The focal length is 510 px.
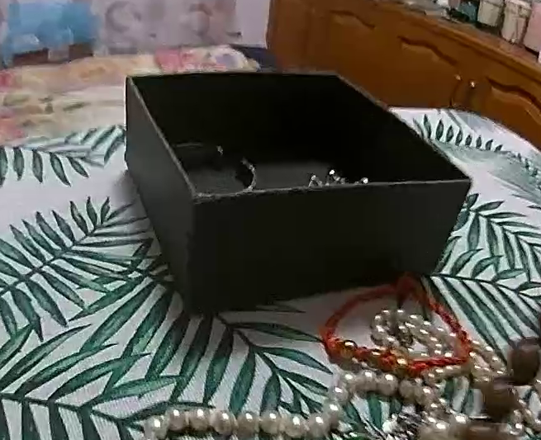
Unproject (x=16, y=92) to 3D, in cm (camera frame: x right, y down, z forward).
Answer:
(-61.3, -34.6, 113.4)

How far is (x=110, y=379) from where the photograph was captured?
0.547 feet

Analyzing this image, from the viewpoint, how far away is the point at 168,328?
0.192 meters

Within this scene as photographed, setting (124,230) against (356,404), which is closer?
(356,404)

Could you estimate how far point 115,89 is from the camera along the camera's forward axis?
1.198 meters

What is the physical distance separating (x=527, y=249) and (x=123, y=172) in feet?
0.821

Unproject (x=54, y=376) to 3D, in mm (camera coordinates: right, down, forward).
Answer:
(-77, 54, 163)

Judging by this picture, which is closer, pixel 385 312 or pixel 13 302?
pixel 13 302

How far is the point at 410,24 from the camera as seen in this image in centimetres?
157.1

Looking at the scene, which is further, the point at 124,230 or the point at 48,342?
the point at 124,230

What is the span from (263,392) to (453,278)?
13.0 cm

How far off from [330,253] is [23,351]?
12.7 centimetres

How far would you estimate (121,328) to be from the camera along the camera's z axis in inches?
7.39

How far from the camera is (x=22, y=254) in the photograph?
0.214 metres

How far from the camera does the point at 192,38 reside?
2109mm

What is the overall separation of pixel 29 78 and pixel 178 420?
1.289 meters

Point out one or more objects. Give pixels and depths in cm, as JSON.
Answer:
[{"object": "low wooden cabinet", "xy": [435, 41], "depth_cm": 150.2}]

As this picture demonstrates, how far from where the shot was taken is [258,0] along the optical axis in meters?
2.204
